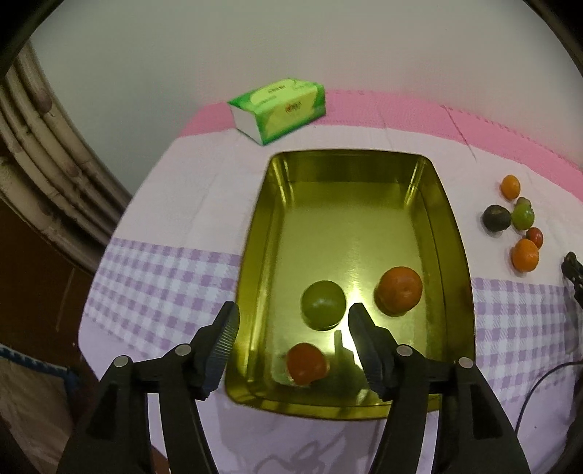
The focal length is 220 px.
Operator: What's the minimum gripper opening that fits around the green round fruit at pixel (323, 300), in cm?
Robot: 3.4 cm.
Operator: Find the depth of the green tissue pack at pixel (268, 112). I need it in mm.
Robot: 274 mm.
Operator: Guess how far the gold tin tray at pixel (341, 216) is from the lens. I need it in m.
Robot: 0.228 m.
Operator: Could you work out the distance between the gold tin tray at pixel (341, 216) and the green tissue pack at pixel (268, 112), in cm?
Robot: 18.3 cm.
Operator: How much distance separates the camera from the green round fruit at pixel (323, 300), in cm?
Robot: 16.0 cm.
